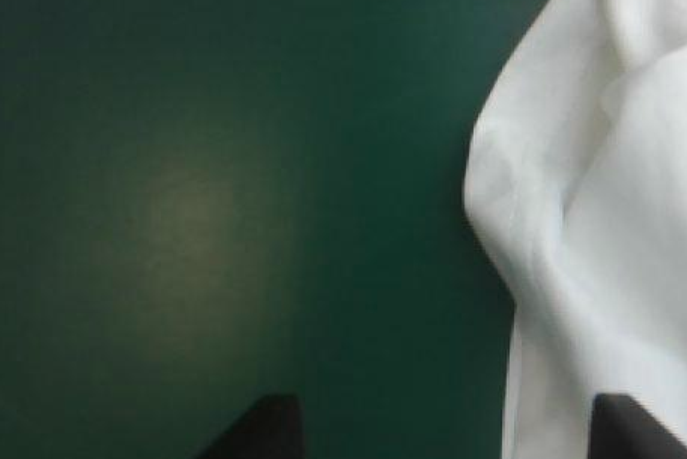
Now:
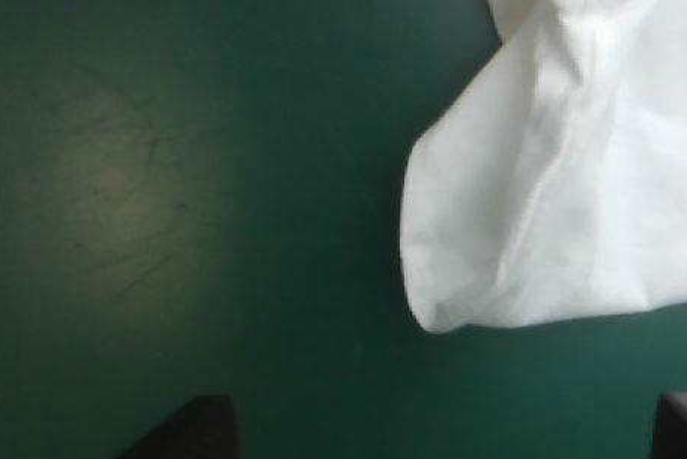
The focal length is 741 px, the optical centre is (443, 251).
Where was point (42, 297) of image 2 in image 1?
out of view
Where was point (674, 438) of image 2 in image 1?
on the gripper
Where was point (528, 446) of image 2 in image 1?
out of view
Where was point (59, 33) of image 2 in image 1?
out of view
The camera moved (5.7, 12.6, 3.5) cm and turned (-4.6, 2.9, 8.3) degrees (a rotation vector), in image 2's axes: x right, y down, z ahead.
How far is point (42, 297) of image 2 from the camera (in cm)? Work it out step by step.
Same point in image 1: out of view, so can't triangulate
Estimated depth ~ 20.4 cm
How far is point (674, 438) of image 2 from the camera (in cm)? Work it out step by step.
Same point in image 1: it moves with the camera, so can't triangulate
Estimated depth ~ 10.9 cm
